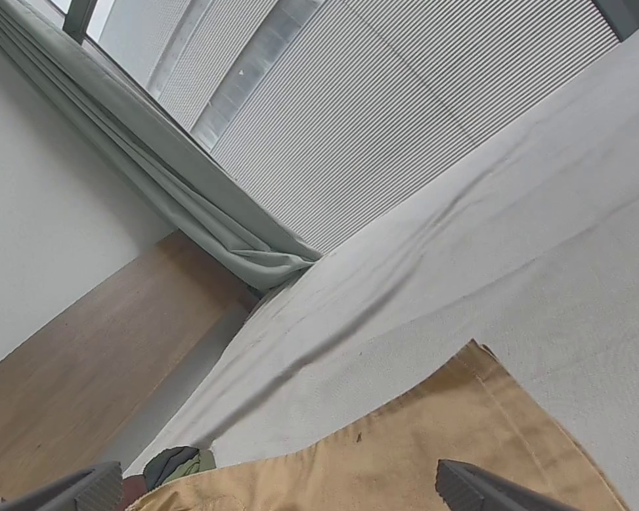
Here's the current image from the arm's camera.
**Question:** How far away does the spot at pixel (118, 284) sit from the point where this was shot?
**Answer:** 106.2 cm

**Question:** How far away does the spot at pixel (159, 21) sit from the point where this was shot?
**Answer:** 112.2 cm

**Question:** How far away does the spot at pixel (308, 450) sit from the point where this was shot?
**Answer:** 30.5 cm

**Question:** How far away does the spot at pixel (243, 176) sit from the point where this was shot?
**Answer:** 125.8 cm

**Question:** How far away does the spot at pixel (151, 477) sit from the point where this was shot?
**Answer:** 43.7 cm

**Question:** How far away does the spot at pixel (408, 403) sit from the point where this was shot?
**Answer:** 27.4 cm

